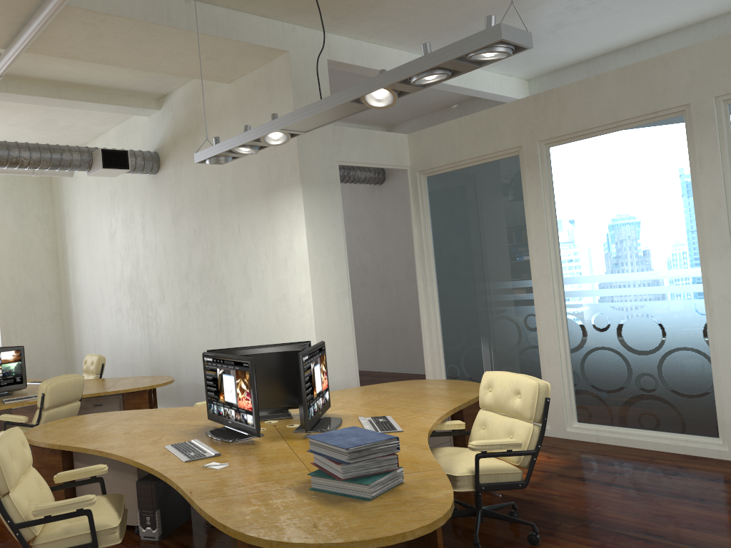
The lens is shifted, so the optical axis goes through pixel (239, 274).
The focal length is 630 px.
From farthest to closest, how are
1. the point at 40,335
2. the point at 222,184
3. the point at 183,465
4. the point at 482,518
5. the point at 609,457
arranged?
1. the point at 40,335
2. the point at 222,184
3. the point at 609,457
4. the point at 482,518
5. the point at 183,465

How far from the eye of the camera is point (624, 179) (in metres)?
5.74

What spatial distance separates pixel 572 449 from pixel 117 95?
21.7 feet

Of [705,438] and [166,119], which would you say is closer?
[705,438]

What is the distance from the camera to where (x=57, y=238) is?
12.0 m

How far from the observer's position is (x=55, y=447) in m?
4.56

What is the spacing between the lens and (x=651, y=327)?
222 inches

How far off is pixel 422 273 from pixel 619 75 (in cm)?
281

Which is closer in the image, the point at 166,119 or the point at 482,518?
the point at 482,518

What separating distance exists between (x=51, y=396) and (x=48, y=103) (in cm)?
380

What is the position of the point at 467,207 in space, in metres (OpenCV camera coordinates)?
(2.54, -0.73, 7.04)

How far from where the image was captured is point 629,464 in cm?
528

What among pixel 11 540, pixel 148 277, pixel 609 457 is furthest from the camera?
pixel 148 277

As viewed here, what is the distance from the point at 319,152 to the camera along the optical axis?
6.65m

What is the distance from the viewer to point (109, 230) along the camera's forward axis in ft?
33.3

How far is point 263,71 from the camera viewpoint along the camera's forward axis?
686 cm

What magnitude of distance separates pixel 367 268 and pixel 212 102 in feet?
18.0

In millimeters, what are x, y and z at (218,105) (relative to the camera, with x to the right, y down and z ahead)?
(-241, -2005, 7551)

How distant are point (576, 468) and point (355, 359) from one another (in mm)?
2268

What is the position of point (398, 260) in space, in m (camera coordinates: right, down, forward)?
(2.87, -0.24, 11.39)

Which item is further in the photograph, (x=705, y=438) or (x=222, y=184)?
(x=222, y=184)

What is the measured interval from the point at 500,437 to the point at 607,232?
2.87 meters

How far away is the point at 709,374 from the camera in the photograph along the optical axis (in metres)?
5.30
